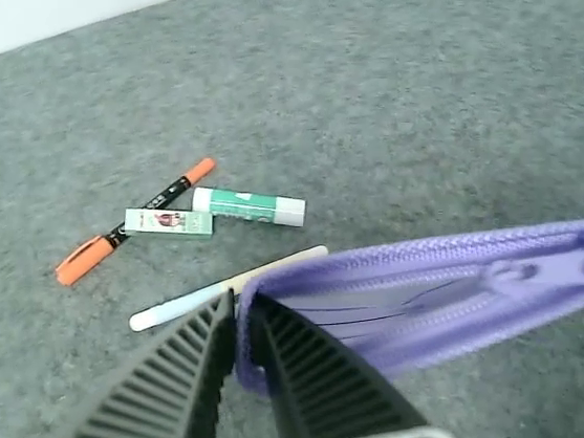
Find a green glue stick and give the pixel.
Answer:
(246,206)

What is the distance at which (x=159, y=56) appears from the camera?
0.304 metres

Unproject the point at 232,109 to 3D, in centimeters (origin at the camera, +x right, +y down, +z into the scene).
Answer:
(-3.8, -7.0, 30.3)

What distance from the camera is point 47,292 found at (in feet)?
0.852

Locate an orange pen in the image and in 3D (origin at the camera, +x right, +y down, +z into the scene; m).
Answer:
(89, 258), at (-0.110, 0.021, 0.253)

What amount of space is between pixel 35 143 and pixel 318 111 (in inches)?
6.92

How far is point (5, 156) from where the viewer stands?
27.3 cm

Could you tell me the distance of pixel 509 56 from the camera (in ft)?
1.147

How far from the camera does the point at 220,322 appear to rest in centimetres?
11.6

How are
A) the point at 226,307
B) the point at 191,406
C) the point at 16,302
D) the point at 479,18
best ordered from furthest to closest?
the point at 479,18
the point at 16,302
the point at 226,307
the point at 191,406

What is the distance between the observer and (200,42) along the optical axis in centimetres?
31.1

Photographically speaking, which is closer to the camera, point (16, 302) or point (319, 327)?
point (319, 327)

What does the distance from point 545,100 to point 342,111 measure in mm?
147

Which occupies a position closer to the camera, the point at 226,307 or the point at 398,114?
the point at 226,307

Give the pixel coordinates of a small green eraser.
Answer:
[169,221]

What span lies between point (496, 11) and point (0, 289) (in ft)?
1.233

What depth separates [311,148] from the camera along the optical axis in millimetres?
308

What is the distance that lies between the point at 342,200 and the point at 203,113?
0.339ft

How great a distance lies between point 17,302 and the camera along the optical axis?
0.255 metres

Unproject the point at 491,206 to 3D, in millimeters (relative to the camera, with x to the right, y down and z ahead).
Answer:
(129, -8, 319)
